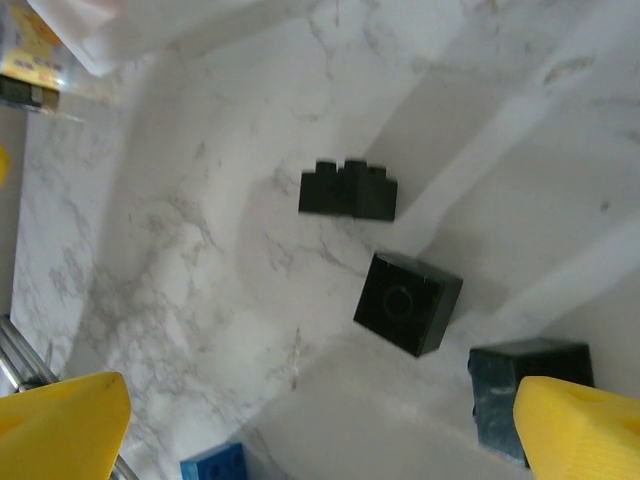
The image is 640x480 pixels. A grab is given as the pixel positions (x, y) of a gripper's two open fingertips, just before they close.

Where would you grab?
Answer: [[353, 244], [366, 142]]

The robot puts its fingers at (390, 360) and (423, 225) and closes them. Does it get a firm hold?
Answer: Yes

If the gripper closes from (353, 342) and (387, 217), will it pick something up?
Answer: No

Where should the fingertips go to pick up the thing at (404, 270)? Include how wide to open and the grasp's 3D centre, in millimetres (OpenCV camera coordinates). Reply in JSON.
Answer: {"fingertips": [[402, 367], [433, 228]], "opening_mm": 60, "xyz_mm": [41, 24, 164]}

